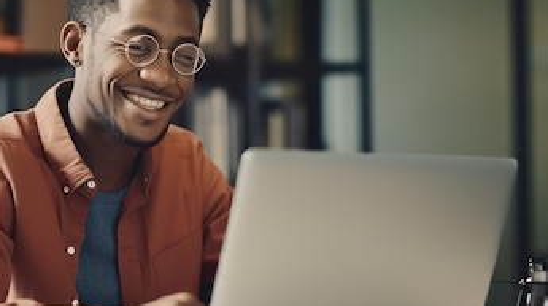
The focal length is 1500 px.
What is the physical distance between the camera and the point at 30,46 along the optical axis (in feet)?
14.2

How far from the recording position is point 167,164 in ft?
7.62

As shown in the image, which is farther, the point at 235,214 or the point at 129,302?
the point at 129,302

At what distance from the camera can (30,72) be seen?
443 cm

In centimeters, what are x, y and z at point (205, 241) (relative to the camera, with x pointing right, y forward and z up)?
(-11, 239, -14)

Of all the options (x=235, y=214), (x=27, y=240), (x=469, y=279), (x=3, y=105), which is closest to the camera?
(x=235, y=214)

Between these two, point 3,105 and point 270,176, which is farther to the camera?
point 3,105

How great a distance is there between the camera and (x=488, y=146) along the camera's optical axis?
549 centimetres

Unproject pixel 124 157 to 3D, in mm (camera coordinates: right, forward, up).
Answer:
(-224, 2243, -7)

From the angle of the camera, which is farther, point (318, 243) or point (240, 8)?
point (240, 8)

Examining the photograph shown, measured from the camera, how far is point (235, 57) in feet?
15.9

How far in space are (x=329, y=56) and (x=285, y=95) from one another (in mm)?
297

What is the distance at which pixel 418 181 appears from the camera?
1.59m

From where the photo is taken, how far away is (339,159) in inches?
59.5

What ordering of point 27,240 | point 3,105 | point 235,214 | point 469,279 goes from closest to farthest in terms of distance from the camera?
point 235,214 < point 469,279 < point 27,240 < point 3,105

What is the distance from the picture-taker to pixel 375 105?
539 centimetres

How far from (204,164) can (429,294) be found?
819mm

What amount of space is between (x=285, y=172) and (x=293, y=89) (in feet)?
12.0

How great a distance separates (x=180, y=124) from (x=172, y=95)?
265 cm

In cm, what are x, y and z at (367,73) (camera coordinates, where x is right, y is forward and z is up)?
(33, 529, 28)

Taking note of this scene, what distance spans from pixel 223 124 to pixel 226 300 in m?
3.41

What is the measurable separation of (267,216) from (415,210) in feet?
0.71

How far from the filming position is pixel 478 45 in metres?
5.52
